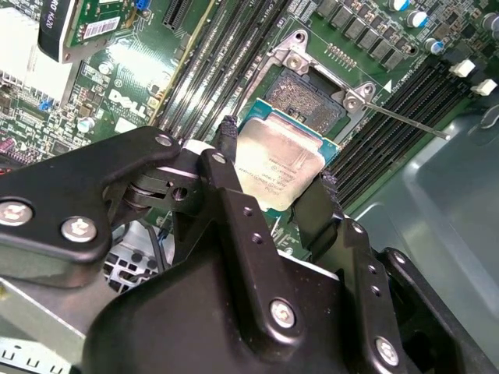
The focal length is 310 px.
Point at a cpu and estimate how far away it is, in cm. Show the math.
Location: (275, 165)
Endpoints: (237, 137), (311, 183)
Size in the image = sqrt((311 - 237)**2 + (183 - 137)**2) = 87 px
Real size ~ 4.2 cm
Depth = focal length * real size / size in the image = 310 * 4.2 / 87 = 15.0 cm
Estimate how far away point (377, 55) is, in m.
0.183
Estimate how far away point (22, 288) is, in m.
0.056
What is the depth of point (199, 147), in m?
0.121
